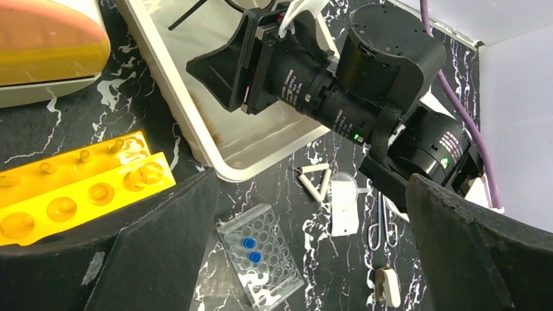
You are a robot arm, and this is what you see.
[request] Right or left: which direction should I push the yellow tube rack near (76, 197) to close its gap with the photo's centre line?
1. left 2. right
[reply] 2
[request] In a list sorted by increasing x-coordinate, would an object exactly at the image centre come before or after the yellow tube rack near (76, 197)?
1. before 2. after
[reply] 2
